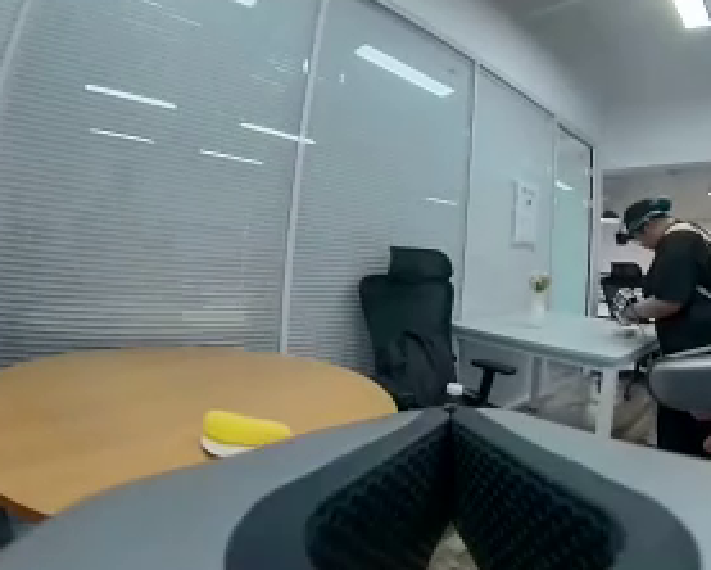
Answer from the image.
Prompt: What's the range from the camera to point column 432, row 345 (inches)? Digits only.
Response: 65.2

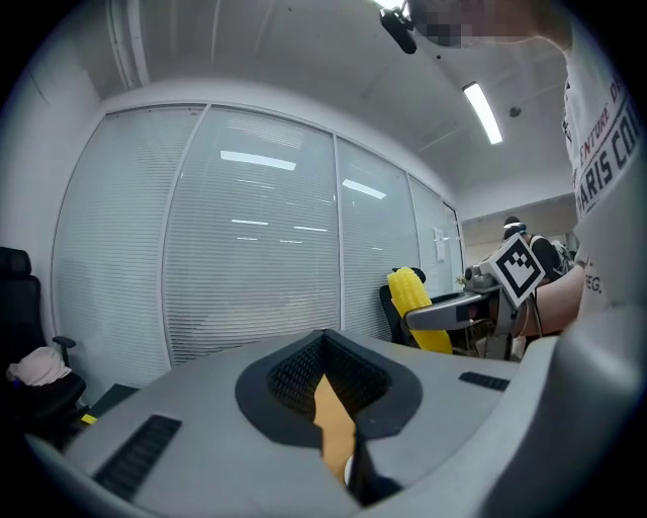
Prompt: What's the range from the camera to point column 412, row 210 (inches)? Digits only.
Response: 61.7

